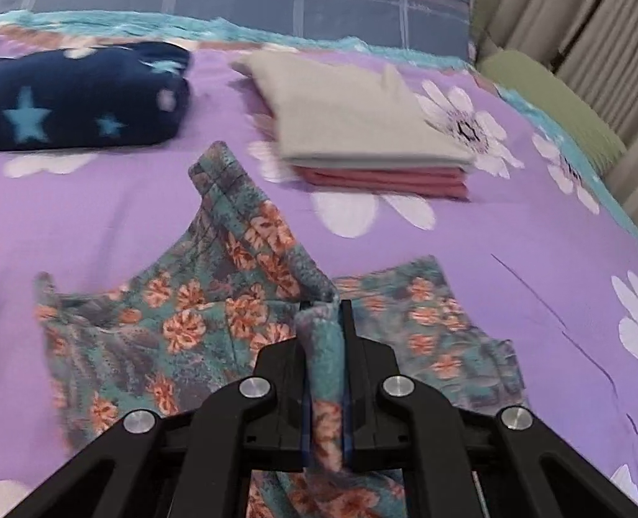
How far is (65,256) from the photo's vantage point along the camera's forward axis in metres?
0.219

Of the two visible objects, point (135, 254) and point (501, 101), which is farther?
point (501, 101)

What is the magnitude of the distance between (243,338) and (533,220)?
44.5 cm

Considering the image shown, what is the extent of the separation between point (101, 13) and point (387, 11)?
2.353ft

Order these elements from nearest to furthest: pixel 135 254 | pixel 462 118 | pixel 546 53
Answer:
pixel 135 254 < pixel 462 118 < pixel 546 53

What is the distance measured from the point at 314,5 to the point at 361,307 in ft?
2.711

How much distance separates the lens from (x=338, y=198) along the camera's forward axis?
0.331 metres

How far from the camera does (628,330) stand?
0.322m

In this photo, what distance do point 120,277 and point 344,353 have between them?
18.6cm

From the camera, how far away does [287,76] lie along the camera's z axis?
38.0cm

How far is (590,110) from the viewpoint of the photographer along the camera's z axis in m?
0.824

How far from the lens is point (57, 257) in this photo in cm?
21.7

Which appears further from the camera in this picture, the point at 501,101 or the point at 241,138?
the point at 501,101

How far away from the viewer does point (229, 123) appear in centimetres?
38.7

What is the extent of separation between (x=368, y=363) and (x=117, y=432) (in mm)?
60

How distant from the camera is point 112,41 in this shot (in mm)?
518

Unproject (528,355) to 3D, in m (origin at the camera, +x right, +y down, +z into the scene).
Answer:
(0.172, 0.084, 0.277)

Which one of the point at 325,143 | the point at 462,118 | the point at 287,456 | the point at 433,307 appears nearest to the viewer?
the point at 287,456

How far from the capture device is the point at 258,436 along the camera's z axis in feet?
0.232

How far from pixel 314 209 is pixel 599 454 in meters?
0.337

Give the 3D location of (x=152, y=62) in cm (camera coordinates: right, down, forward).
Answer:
(-18.9, -21.5, 35.9)

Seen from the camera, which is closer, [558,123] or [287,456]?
[287,456]

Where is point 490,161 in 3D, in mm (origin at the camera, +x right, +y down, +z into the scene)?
(286, -158, 579)
